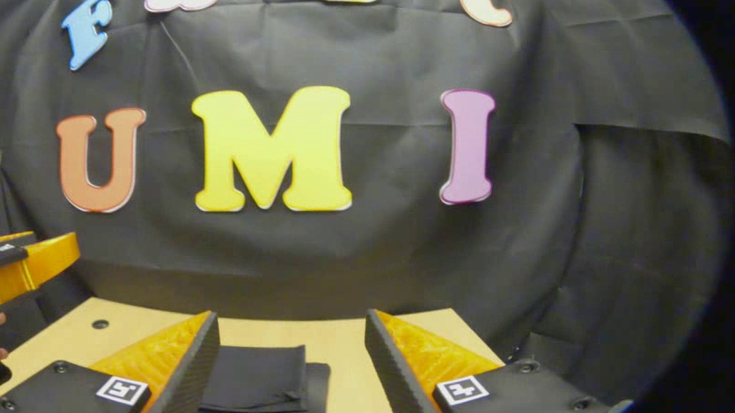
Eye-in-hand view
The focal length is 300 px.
<question>How far from the camera would you say the jeans seen at column 260, row 389 is? In millimeters, please.</question>
<answer>About 474 mm.</answer>
<question>How far from the camera would you say the spot at pixel column 173, row 27 is? In millimeters, please.</question>
<answer>About 548 mm.</answer>
<question>How far from the camera would you say the spot at pixel column 224, row 253 is? In millimeters, please.</question>
<answer>About 670 mm.</answer>
<question>How far from the camera would you say the spot at pixel column 62, row 213 is? In millimeters, please.</question>
<answer>About 533 mm.</answer>
<question>How far from the camera would you say the spot at pixel column 473, row 250 is? In millimeters, please.</question>
<answer>About 820 mm.</answer>
<question>How far from the camera would you say the spot at pixel column 422, row 11 is? In millimeters, please.</question>
<answer>About 707 mm.</answer>
<question>Where along the depth axis is the spot at pixel column 333, row 268, counting from the camera? In millimeters, please.</question>
<answer>735 mm from the camera.</answer>
